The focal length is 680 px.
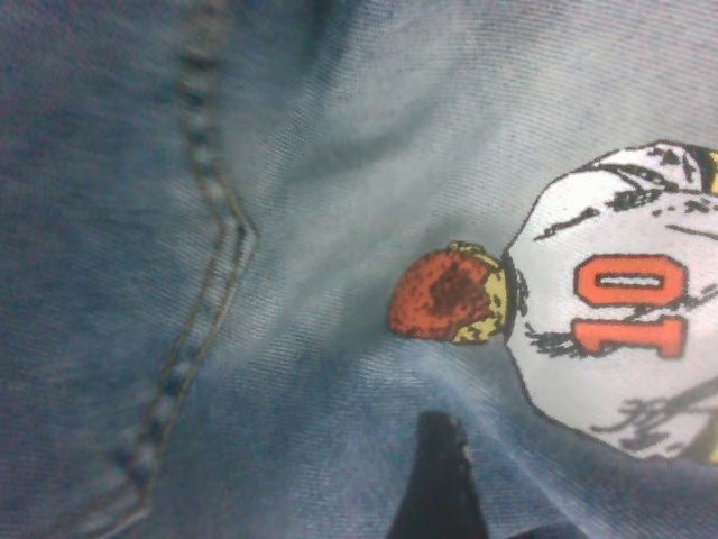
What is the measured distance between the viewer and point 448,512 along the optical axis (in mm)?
90
